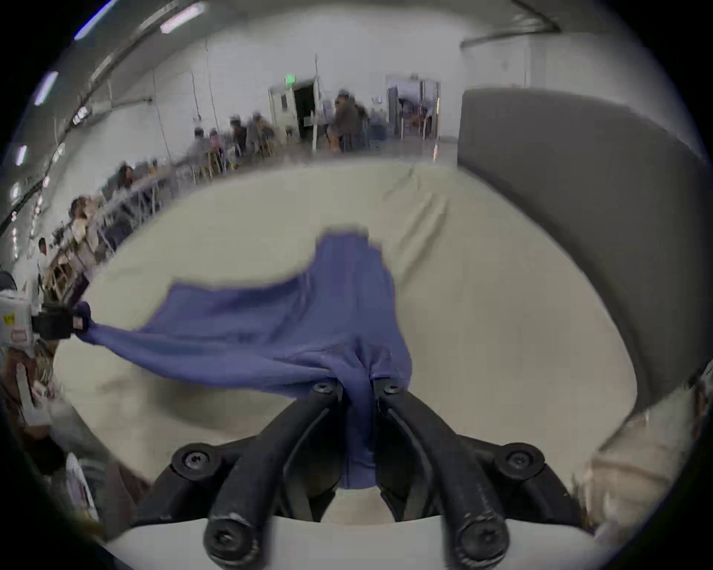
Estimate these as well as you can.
1. Is pixel column 302, row 138 more than 4 m from where the picture was taken?
[A] No
[B] Yes
B
2. Is pixel column 471, row 244 more than 1.1 m from where the picture was taken?
[A] Yes
[B] No
B
3. Is pixel column 273, row 378 more than 0.1 m from where the picture was taken?
[A] No
[B] Yes
B
4. Is pixel column 426, row 160 more than 6.6 m from where the picture was taken?
[A] No
[B] Yes
A
5. Is pixel column 266, row 186 more than 1.2 m from where the picture was taken?
[A] No
[B] Yes
A
6. Is pixel column 447, row 158 more than 8 m from where the picture was taken?
[A] No
[B] Yes
A
7. Please report the distance between the lens and pixel column 536, row 359.
[A] 0.17 m
[B] 0.12 m
[C] 0.08 m
[D] 0.24 m
D
